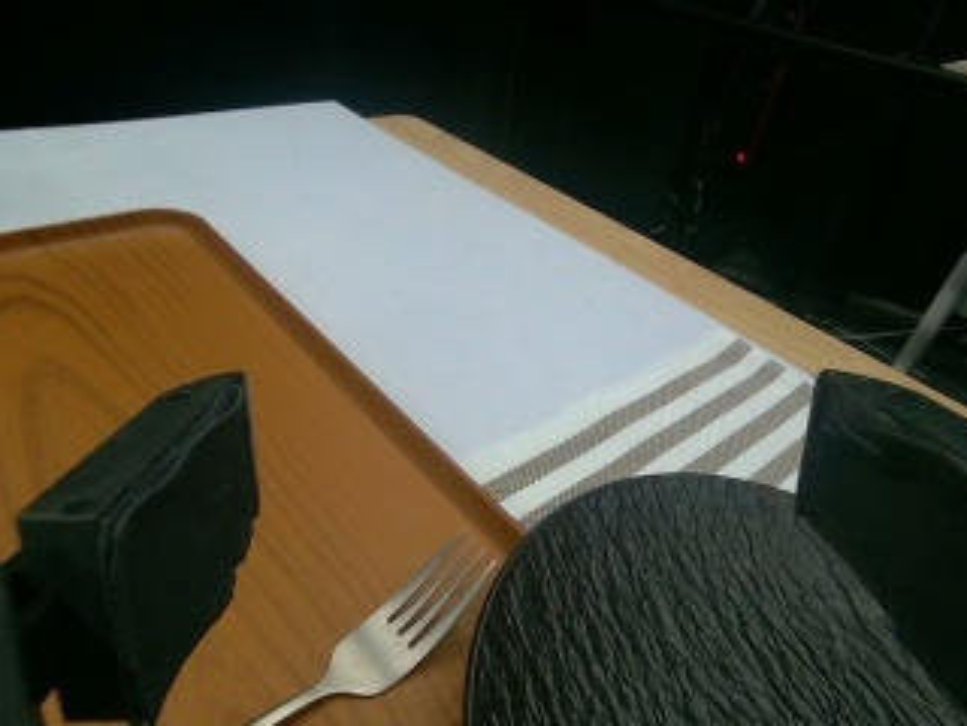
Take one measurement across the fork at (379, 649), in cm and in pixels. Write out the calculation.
True size ≈ 2.2 cm
Edges: (359, 627), (404, 677)
Size in the image = sqrt((404 - 359)^2 + (677 - 627)^2) = 67 px
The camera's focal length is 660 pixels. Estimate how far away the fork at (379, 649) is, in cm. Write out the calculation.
Distance from the camera = focal length * true size / size in the image = 660 * 2.2 / 67 = 21.7 cm
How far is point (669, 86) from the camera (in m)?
1.595
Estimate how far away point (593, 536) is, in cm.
24.0
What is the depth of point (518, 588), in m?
0.214
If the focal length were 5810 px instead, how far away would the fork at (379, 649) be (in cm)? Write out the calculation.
Distance from the camera = focal length * true size / size in the image = 5810 * 2.2 / 67 = 190.8 cm
